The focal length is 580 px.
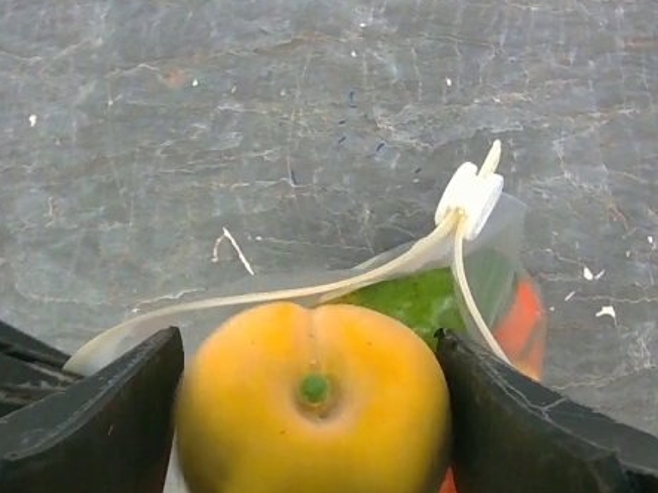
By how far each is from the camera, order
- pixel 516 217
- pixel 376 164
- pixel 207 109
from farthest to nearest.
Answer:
pixel 207 109
pixel 376 164
pixel 516 217

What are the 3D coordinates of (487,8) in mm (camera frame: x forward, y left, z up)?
(414, -111, 167)

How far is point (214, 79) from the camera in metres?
0.444

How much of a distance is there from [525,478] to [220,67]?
0.413 metres

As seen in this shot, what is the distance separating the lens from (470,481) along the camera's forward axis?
0.117 meters

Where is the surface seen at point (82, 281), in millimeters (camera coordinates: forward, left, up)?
(423, 183, -26)

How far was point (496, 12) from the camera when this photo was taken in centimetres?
41.1

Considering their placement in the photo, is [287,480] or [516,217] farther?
[516,217]

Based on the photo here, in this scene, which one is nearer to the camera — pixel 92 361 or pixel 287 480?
pixel 287 480

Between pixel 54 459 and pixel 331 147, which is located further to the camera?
pixel 331 147

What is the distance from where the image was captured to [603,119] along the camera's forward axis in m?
0.378

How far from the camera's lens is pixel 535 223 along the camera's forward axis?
369 mm

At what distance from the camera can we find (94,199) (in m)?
0.439

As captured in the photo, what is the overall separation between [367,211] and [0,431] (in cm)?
32.5

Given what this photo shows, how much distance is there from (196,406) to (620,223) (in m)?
0.319

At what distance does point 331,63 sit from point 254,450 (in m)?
0.361

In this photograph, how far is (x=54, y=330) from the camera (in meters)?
0.418

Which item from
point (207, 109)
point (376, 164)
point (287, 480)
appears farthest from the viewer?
point (207, 109)

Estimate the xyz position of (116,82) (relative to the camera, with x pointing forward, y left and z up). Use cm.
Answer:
(46.2, 17.0, 13.1)

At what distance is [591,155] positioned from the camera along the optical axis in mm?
373

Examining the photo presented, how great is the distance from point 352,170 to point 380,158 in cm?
2.1

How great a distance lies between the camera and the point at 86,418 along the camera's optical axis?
87 mm

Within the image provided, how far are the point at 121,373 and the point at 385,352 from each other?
54mm
